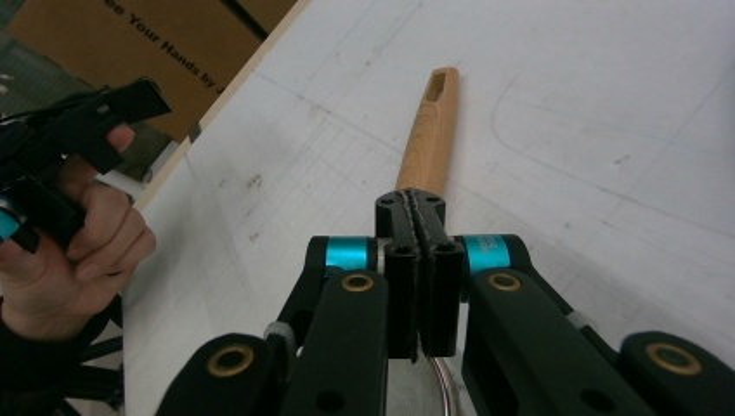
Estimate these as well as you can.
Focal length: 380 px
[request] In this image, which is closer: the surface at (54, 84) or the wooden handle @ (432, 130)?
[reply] The wooden handle @ (432, 130) is nearer.
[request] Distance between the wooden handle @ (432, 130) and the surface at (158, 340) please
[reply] Best guess: 24.5 cm.
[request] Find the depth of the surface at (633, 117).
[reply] 14.5 cm or so.
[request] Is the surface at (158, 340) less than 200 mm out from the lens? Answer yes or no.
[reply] No.
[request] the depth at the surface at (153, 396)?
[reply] Somewhere near 24.4 cm.
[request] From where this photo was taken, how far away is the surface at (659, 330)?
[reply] About 11.0 cm from the camera.
